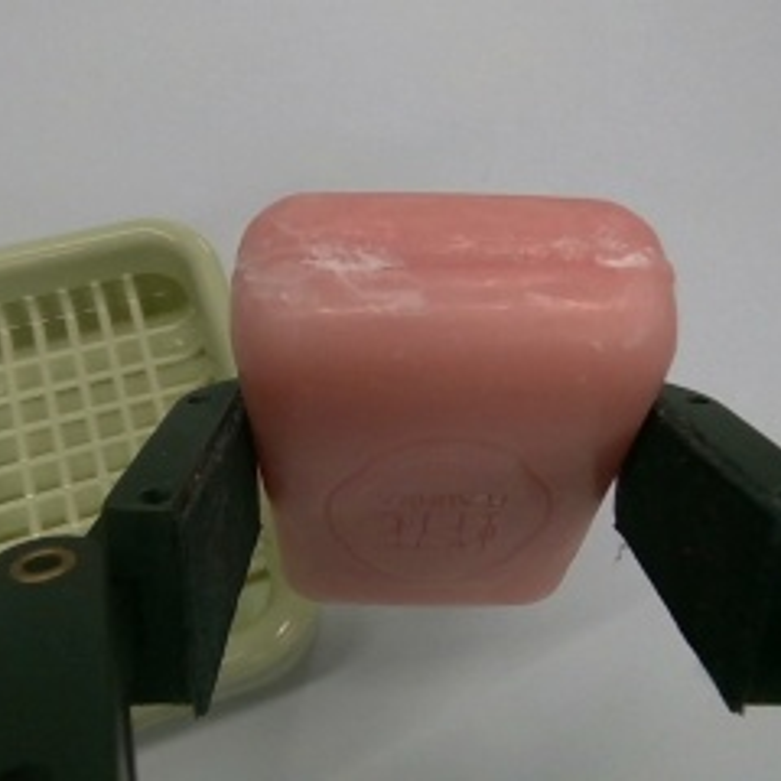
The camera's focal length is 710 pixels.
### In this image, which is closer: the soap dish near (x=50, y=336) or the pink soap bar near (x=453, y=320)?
The pink soap bar.

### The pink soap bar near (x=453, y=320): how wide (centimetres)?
4.7 cm.

